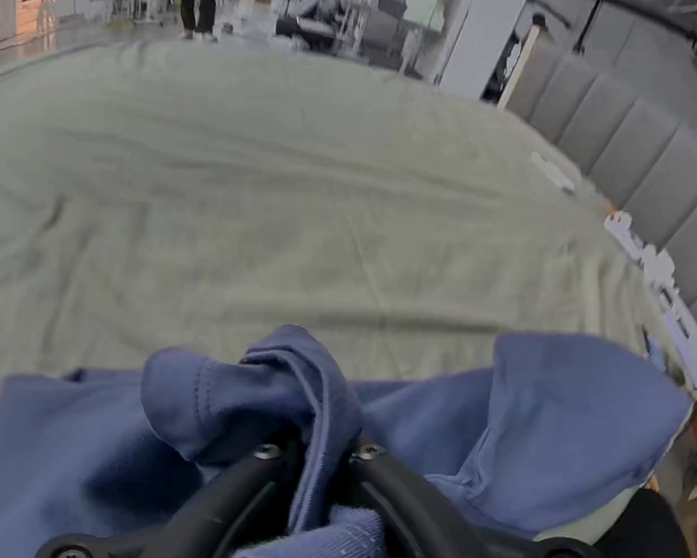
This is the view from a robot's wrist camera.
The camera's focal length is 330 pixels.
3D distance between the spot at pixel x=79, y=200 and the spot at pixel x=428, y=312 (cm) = 27.1
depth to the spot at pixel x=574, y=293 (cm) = 31.0
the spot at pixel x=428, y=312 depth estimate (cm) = 21.9
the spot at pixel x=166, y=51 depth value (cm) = 45.9
